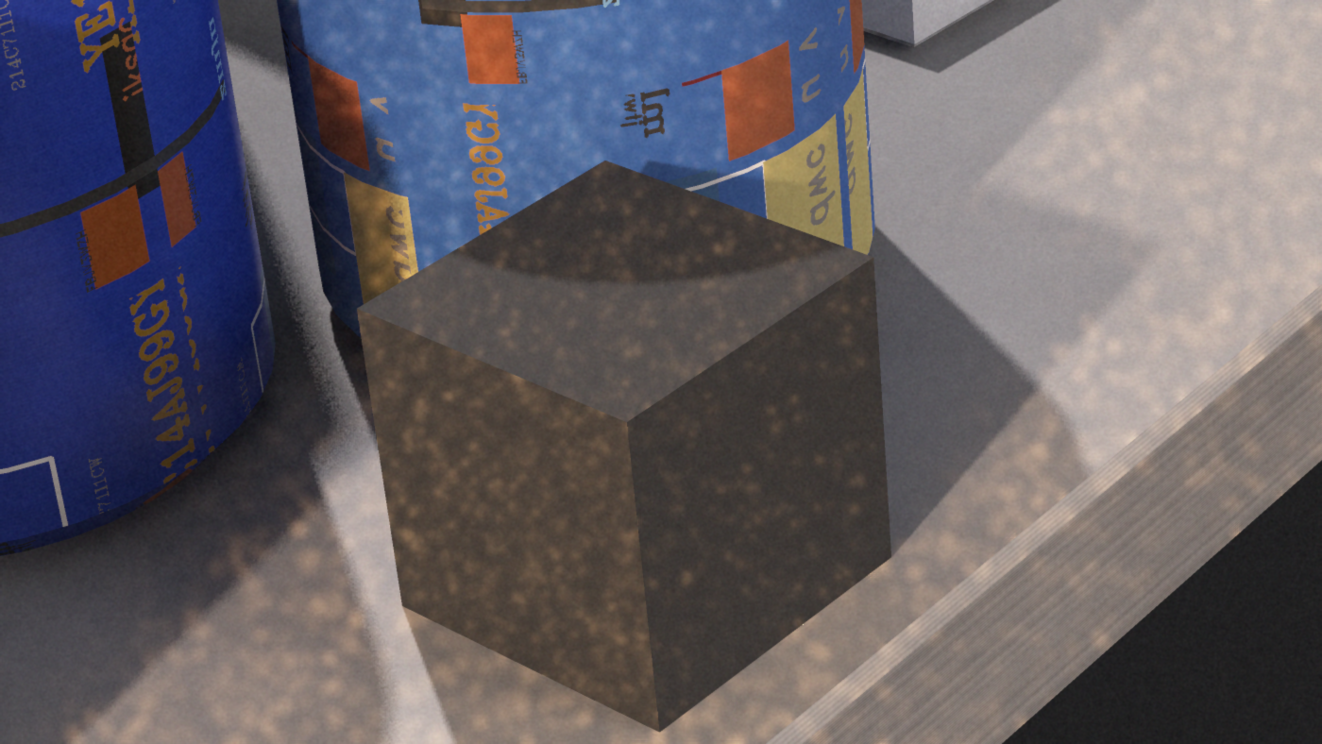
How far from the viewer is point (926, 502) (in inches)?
17.82

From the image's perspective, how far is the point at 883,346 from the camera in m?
0.487

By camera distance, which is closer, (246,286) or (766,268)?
(766,268)

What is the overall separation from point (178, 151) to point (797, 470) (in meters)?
0.093

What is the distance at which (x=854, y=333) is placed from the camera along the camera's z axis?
42.1cm

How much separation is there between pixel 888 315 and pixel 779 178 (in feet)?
0.115

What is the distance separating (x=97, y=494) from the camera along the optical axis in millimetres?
455

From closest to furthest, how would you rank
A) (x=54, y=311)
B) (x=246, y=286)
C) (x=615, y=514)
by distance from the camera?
(x=615, y=514)
(x=54, y=311)
(x=246, y=286)

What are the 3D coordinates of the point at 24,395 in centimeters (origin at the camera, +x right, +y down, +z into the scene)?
(-8.2, 0.3, 44.3)

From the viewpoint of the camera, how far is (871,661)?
425 mm

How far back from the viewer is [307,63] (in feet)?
1.542

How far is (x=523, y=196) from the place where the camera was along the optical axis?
1.504 feet

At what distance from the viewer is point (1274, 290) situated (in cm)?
49.1

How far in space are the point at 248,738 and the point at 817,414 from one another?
3.15 inches

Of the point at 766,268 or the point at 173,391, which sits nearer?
the point at 766,268

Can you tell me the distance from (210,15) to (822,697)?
12.2cm

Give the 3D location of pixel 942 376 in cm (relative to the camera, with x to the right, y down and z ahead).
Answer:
(3.9, 0.1, 47.9)
